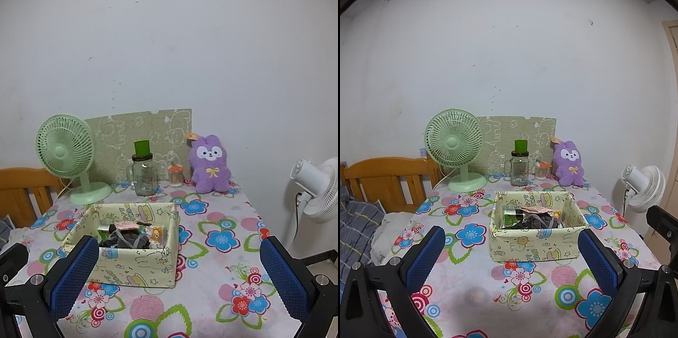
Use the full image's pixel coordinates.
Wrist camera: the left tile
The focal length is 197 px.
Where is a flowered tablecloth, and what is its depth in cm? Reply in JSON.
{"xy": [212, 295], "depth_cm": 29.6}
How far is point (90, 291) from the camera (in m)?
0.30
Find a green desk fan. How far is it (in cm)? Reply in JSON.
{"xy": [65, 151], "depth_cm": 52.5}
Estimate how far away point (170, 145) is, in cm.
76.4
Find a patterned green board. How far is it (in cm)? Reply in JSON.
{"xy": [129, 135], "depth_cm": 74.6}
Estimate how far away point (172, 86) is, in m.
0.68
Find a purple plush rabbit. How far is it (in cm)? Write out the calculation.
Position in the image: (210, 165)
Opposite edges: (192, 168), (227, 161)
Size in pixels = √((227 - 192)² + (168 - 161)²) = 36 px
True size ≈ 12.5 cm
Distance from the camera = focal length × true size / size in pixels = 197 × 12.5 / 36 = 68.4 cm
